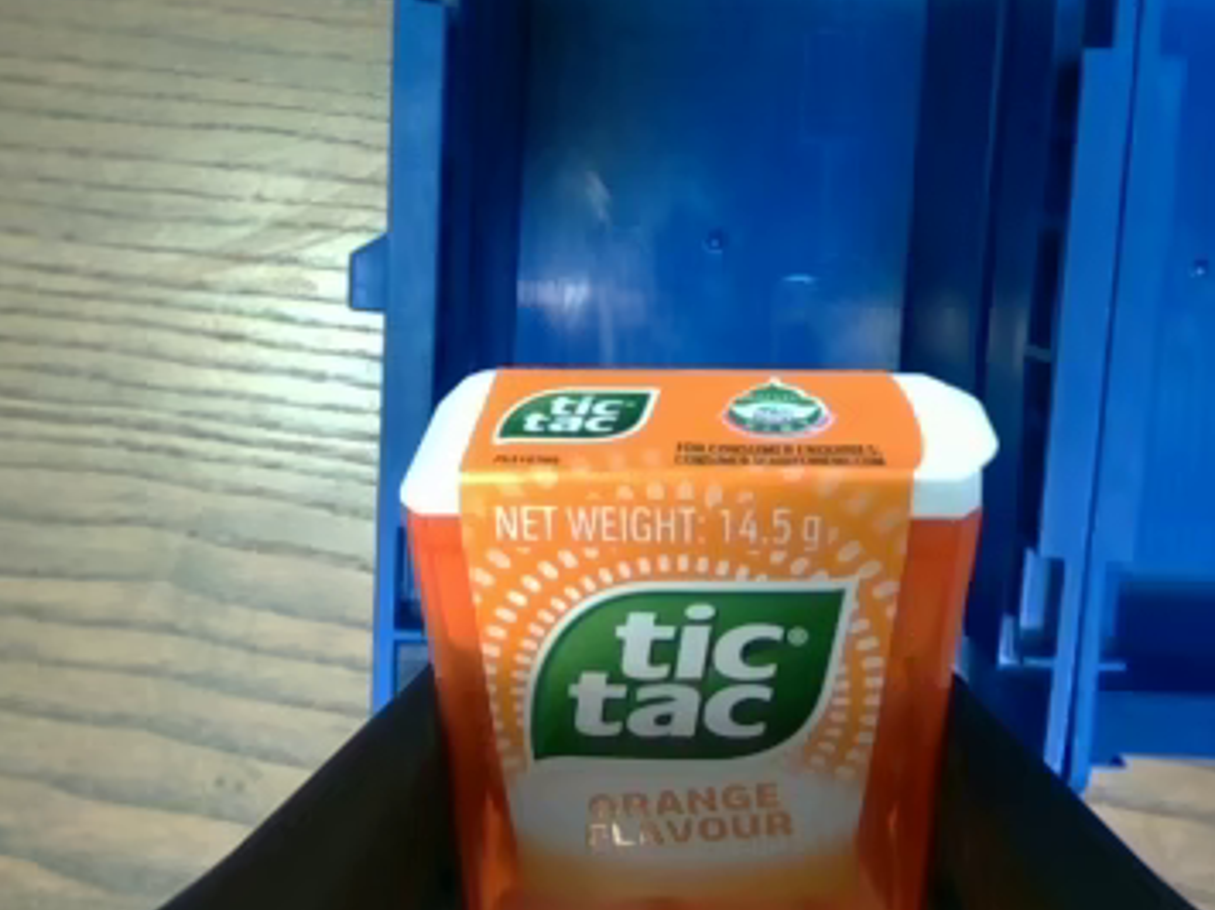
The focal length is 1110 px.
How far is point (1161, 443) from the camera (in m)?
0.236
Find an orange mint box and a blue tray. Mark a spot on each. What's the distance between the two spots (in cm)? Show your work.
Orange mint box: at (689, 531), depth: about 7.0 cm
Blue tray: at (1179, 87), depth: about 14.8 cm
Offset across the image: about 8.0 cm
Depth offset = 14.8 - 7.0 = 7.8 cm
Total distance = sqrt(offset across the image^2 + depth offset^2) = sqrt(8.0^2 + 7.8^2) = 11.2 cm
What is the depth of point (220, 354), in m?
0.229
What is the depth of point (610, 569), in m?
0.070
